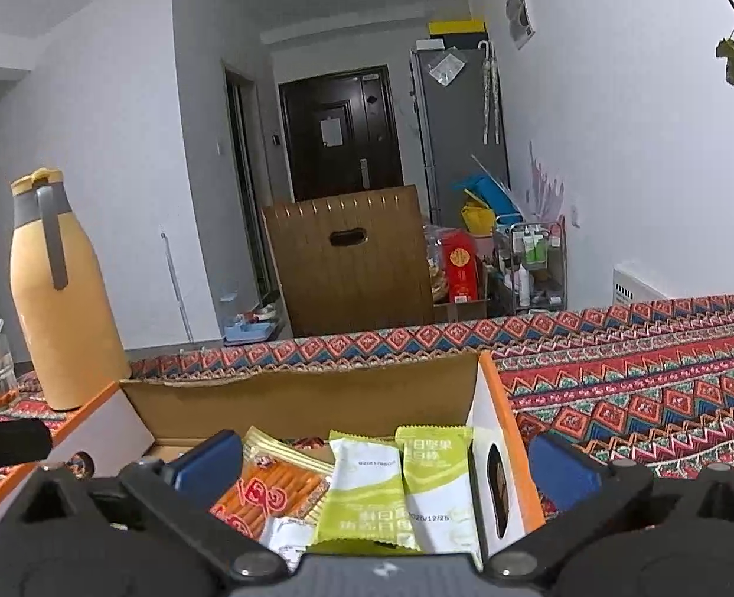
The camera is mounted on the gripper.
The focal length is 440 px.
| lens-to-spot at (x=213, y=297) distance | 9 ft |
| camera depth of the spot at (x=314, y=3) | 12 ft |
| the spot at (x=560, y=191) depth (from camera) | 6 ft |
| Distance (the spot at (x=560, y=191), the spot at (x=399, y=234)) | 4 ft |
| the spot at (x=399, y=234) depth from viewpoint | 4 ft |
